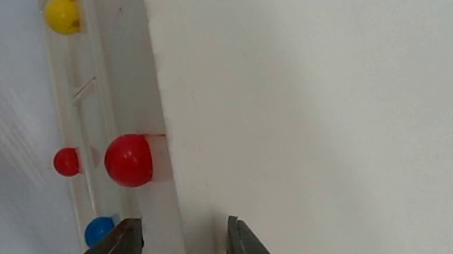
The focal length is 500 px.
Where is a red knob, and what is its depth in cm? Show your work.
Position in the image: (128, 158)
Opposite edges: (129, 134), (129, 186)
Span in the image = 186 - 134 = 52 px
Real span ≈ 1.7 cm
Depth = focal length * real span / span in the image = 500 * 1.7 / 52 = 16.3 cm
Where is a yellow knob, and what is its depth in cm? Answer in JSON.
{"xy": [63, 15], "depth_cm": 23.2}
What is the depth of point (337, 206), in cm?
16.7
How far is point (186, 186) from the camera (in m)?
0.142
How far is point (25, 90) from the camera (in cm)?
34.9
